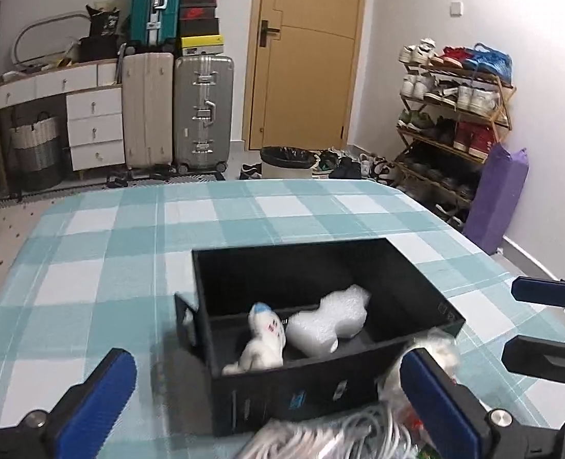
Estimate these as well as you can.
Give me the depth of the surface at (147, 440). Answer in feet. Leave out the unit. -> 0.5
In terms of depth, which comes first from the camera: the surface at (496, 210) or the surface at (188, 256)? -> surface at (188, 256)
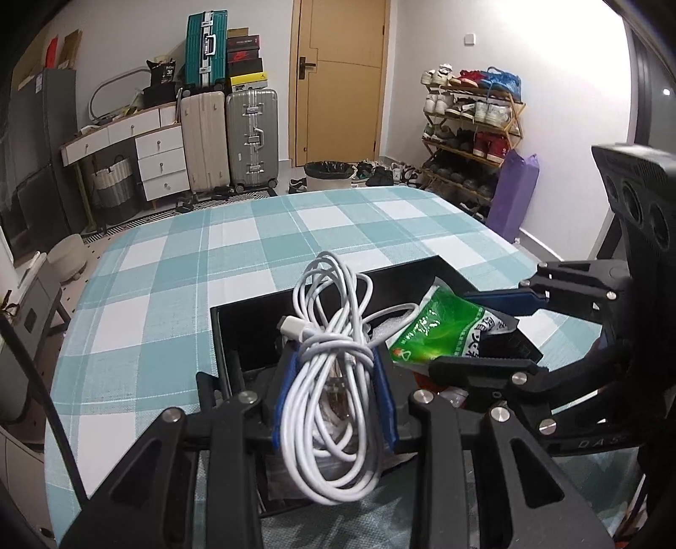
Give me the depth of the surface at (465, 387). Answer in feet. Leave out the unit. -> 0.3
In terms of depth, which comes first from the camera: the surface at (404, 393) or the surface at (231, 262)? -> surface at (404, 393)
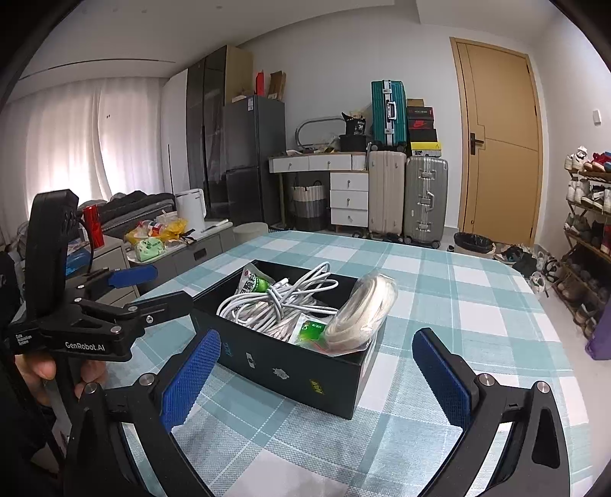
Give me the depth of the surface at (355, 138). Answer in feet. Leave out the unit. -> 5.8
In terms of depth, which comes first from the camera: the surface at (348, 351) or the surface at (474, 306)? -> surface at (348, 351)
